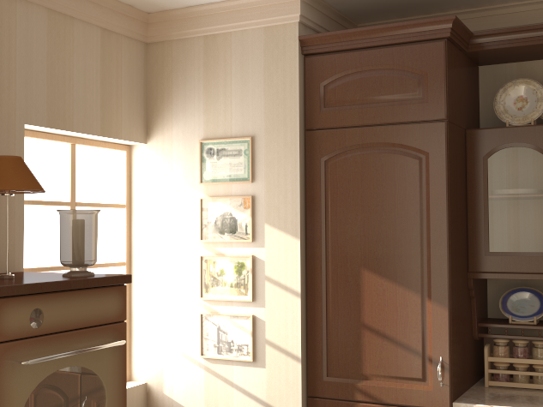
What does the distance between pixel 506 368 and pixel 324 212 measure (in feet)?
3.30

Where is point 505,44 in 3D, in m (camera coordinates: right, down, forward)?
(0.96, -0.66, 3.13)

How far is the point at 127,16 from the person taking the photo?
3.40m

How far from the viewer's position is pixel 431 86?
2966mm

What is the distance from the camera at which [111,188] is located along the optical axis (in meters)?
3.62

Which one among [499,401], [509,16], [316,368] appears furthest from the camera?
[509,16]

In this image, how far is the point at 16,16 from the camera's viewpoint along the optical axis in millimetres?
2830

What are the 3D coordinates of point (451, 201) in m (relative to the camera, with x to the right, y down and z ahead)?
(0.70, -0.01, 2.97)

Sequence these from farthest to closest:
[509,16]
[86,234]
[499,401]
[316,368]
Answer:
[509,16] > [316,368] > [499,401] > [86,234]

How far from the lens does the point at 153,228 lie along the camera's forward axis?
138 inches

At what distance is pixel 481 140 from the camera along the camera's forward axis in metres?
3.16

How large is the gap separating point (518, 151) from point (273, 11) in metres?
1.18

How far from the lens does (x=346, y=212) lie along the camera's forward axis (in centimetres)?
312

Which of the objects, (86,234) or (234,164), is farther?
(234,164)

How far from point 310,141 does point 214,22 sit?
2.32 feet

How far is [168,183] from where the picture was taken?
347 cm

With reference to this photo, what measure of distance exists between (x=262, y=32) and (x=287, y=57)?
0.17 m

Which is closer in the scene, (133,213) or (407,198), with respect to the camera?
(407,198)

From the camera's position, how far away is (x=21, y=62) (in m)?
2.85

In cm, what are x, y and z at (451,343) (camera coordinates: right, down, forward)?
(69, 54, 292)

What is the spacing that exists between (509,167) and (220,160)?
1.23m

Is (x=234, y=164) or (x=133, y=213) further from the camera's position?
(x=133, y=213)

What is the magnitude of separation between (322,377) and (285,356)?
176 mm
